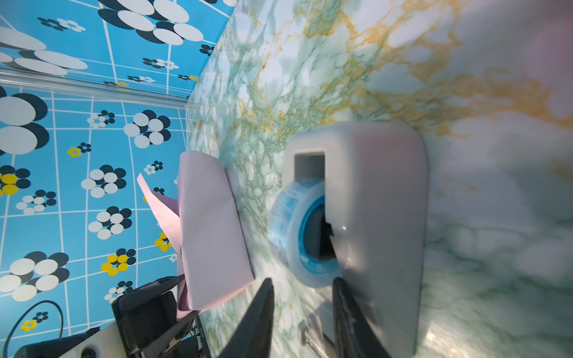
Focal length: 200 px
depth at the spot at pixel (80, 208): 678 mm.
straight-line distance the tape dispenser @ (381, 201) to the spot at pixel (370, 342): 43 mm.
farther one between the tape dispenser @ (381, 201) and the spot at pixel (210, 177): The spot at pixel (210, 177).
